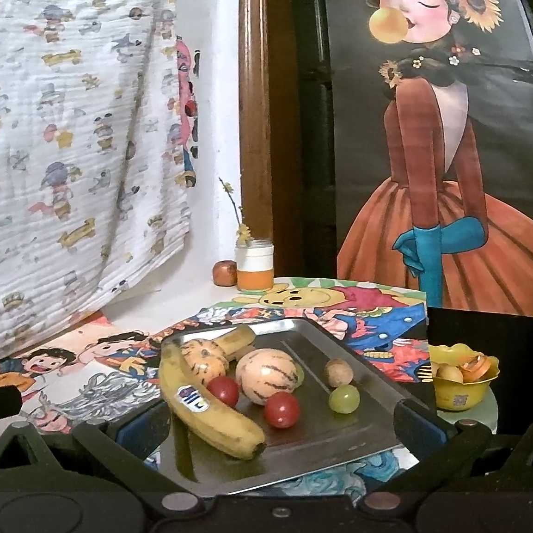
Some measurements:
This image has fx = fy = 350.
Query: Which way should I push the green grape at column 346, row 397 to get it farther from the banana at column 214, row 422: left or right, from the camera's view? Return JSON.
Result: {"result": "right"}
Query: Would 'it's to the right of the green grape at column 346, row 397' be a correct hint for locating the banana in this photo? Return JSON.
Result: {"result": "no"}
